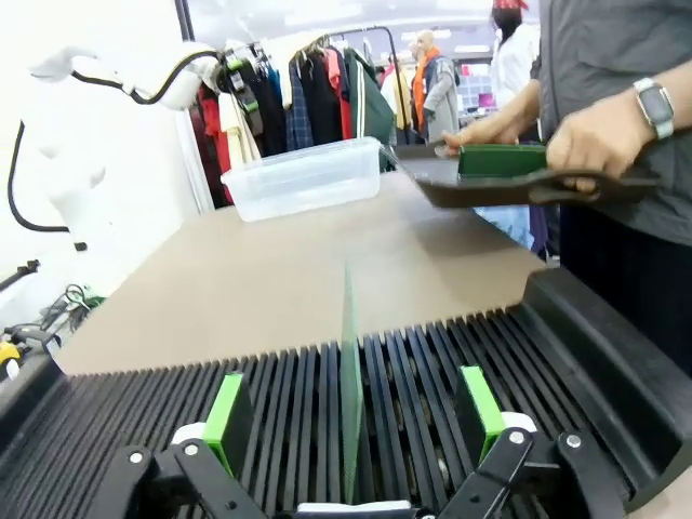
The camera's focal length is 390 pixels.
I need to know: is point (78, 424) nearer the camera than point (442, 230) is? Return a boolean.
true
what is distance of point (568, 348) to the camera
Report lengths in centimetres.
22.6
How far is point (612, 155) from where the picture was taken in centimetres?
31.0
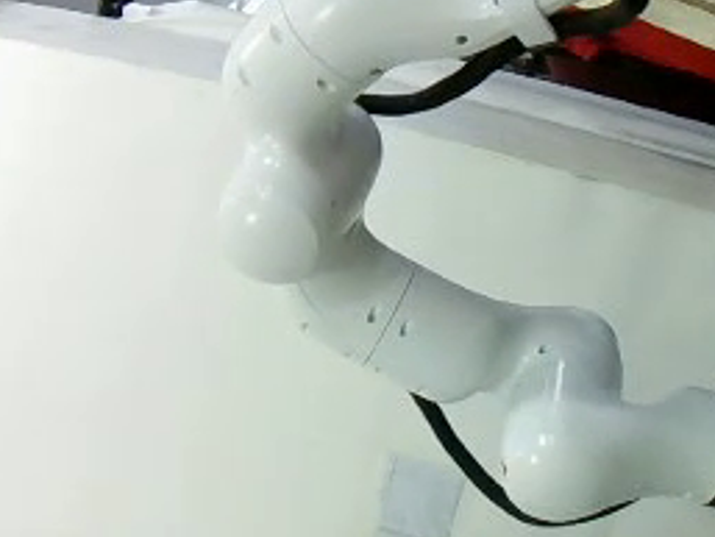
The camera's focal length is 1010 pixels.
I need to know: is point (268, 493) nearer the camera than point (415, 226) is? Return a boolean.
false
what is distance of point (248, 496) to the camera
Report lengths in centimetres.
253.8
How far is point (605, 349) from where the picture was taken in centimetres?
95.0
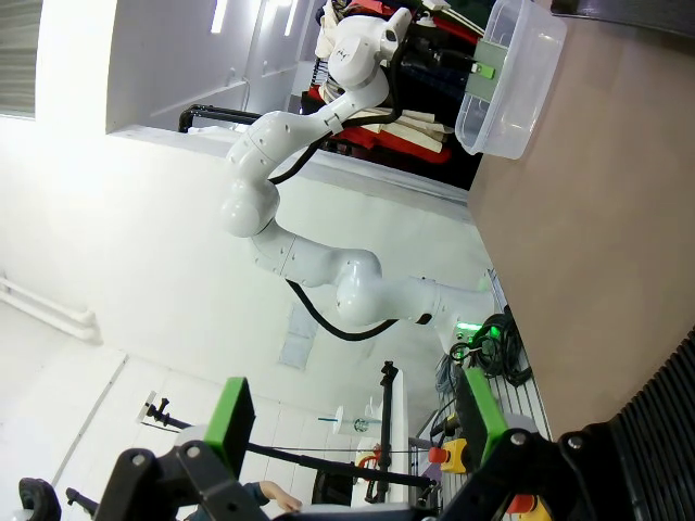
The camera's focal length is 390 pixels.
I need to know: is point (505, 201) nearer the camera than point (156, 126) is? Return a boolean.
true
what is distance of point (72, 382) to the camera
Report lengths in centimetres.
245.3
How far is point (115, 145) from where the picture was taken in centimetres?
190.0
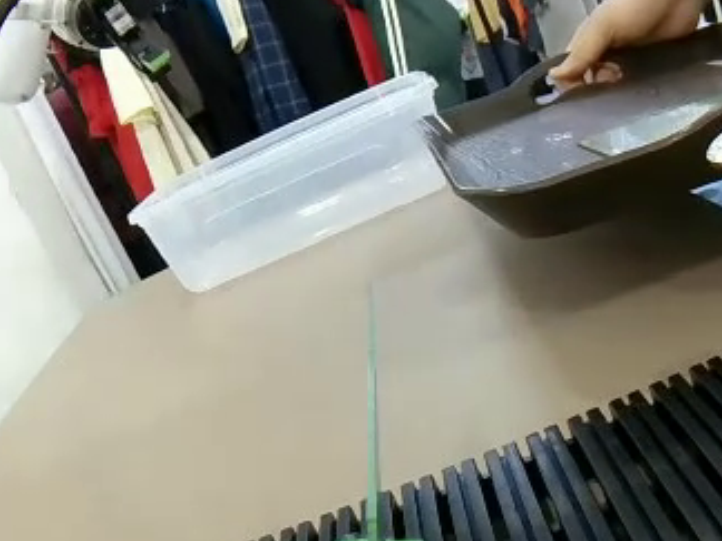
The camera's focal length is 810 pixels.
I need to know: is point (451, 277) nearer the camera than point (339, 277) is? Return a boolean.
true
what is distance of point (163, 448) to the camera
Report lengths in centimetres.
46.2
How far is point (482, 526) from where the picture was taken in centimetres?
24.2
